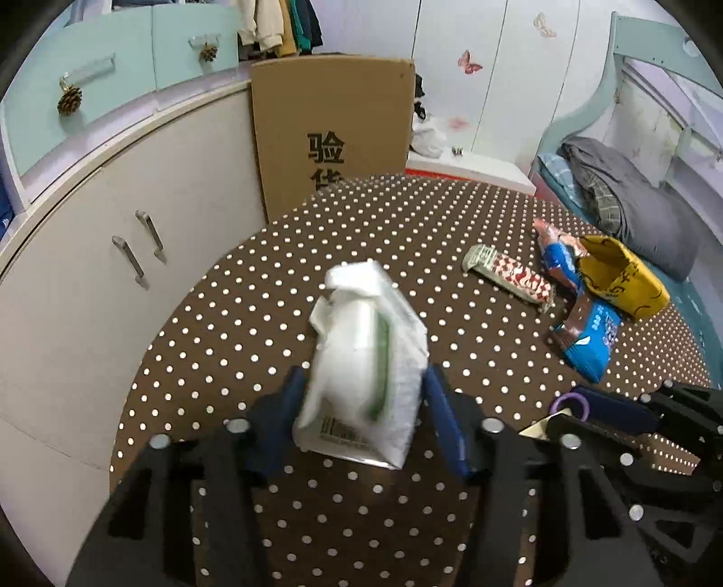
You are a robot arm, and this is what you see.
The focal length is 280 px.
> What distance separates the spot at pixel x=260, y=519 from the camera? Measure in millimetres. A rough figure will do.
The spot at pixel x=260, y=519 sits about 83 mm away.
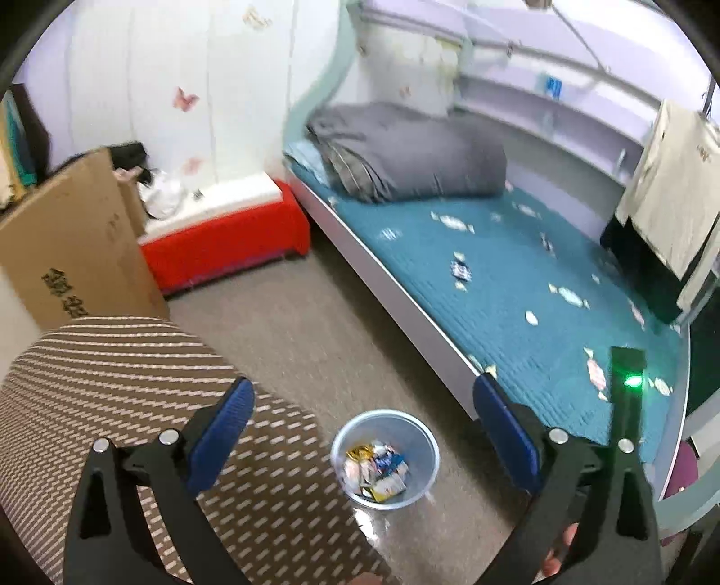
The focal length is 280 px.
> What distance separates the spot at pixel x=157, y=150 from the camera? Measure in millimetres. A rough figure will do.
The spot at pixel x=157, y=150 sits about 906 mm away.
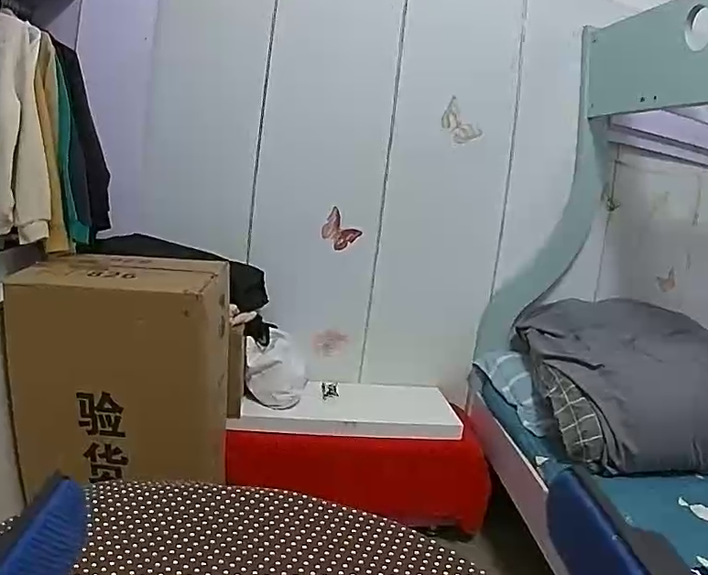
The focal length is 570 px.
> What distance separates the spot at pixel x=436, y=290 from the camera? Measure in millimetres. A rough figure will do.
The spot at pixel x=436, y=290 sits about 1829 mm away.
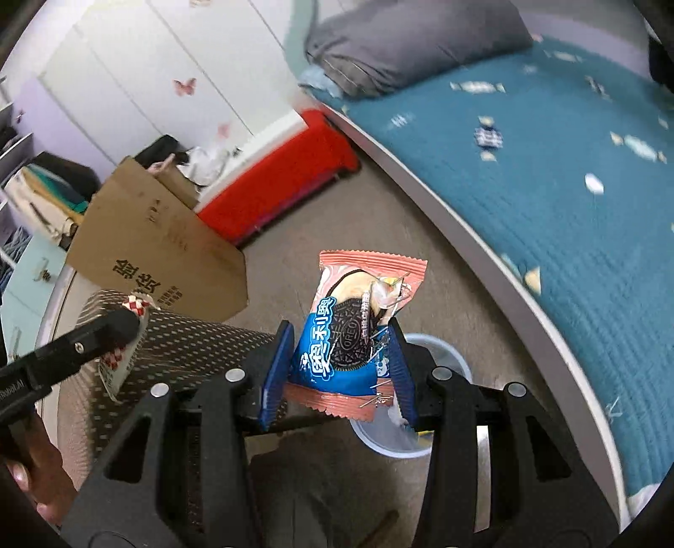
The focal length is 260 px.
> What distance separates the spot at pixel x=202, y=368 from the camera? Measure in millimetres. A rough figure will do.
The spot at pixel x=202, y=368 sits about 296 mm away.
